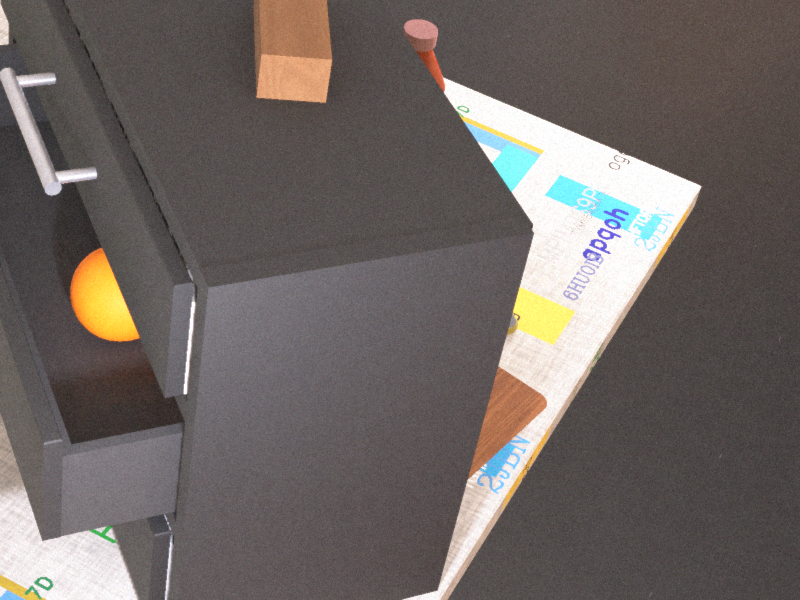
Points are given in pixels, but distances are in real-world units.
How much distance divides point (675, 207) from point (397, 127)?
0.625 metres

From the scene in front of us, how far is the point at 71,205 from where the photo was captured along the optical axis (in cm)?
130.1

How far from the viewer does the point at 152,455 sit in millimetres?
1052

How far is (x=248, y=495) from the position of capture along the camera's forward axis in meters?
1.076

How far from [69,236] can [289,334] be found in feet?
1.151

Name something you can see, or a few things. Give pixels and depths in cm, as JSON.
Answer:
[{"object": "block", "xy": [292, 49], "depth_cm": 105.4}]

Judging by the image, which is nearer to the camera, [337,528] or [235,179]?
[235,179]

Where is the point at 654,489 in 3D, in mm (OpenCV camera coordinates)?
(366, 272, 2413)

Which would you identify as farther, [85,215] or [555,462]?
[555,462]

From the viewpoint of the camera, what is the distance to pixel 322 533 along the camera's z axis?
3.731 feet

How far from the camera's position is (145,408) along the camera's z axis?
115.8 cm

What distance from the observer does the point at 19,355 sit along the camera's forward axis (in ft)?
3.450

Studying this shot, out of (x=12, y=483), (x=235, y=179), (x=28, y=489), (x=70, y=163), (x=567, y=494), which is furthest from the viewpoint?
(x=567, y=494)

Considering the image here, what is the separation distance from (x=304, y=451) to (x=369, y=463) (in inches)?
2.19

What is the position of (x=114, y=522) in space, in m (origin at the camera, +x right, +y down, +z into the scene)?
(-0.184, 0.144, 1.083)

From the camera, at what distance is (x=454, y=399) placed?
1092 millimetres

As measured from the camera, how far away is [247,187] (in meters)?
1.001

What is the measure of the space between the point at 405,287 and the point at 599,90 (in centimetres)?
219.9
